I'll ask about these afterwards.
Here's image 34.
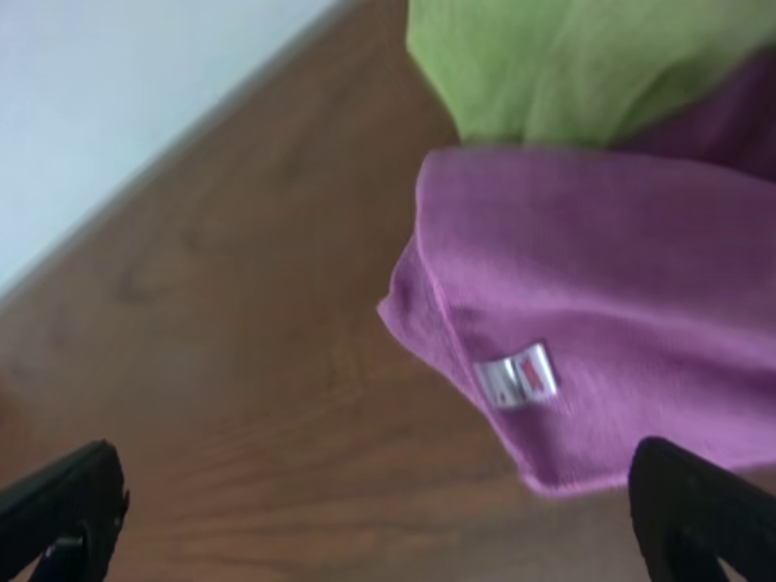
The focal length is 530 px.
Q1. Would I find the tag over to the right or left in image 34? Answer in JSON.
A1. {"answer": "right"}

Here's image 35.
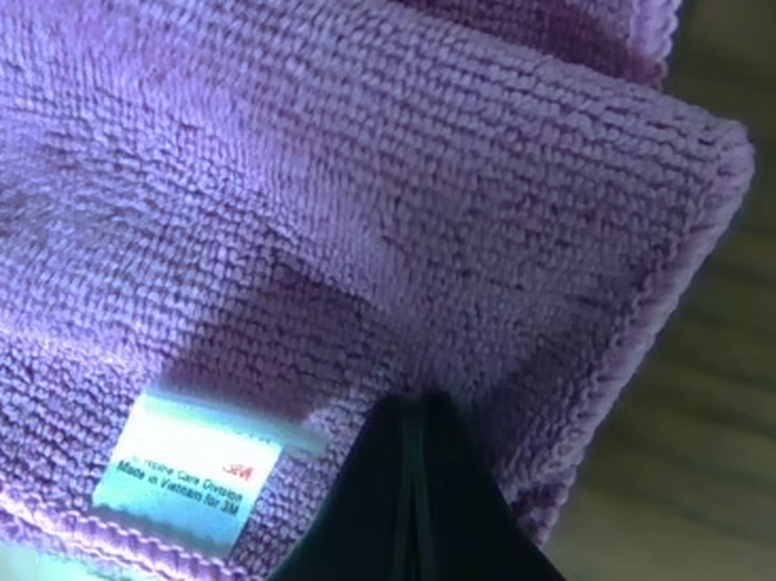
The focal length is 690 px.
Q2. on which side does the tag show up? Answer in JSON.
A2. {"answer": "left"}

